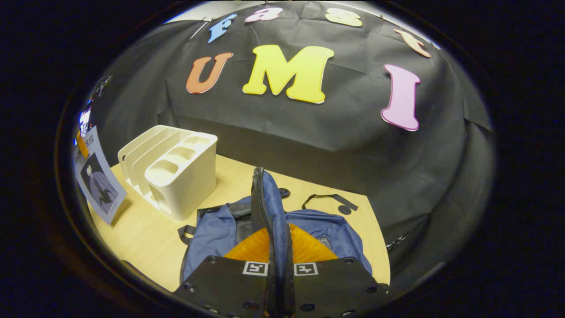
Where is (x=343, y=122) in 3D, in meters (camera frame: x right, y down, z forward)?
(0.229, -0.206, 0.463)

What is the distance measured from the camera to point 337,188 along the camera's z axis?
1.999ft

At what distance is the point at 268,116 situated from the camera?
551mm

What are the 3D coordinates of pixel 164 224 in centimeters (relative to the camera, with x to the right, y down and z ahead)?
(-30.7, 15.7, 26.3)

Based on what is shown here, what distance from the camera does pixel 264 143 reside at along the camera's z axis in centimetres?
59.5

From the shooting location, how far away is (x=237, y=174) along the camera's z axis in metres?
0.573

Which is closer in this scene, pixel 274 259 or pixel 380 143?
pixel 274 259

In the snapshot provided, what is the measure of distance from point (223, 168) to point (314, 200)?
1.329ft

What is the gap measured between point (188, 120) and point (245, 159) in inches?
17.90

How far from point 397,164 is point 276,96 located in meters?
0.580

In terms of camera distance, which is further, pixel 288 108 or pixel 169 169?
pixel 288 108

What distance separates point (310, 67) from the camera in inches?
16.28

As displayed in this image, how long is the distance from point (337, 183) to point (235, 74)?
74.0 cm

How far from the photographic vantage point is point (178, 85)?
0.527 m

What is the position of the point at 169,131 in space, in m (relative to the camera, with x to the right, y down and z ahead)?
(-0.431, -0.177, 0.417)

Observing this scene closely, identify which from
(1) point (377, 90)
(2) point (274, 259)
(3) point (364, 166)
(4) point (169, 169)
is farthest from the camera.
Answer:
(3) point (364, 166)

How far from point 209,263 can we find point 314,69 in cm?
64.2

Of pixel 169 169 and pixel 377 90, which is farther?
pixel 377 90

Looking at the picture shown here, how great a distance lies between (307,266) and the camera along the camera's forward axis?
6.5 centimetres

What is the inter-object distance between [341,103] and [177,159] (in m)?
0.568

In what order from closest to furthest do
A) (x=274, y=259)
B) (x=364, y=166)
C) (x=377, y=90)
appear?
(x=274, y=259), (x=377, y=90), (x=364, y=166)

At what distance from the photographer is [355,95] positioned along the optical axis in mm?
403

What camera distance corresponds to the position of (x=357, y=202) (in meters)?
0.542
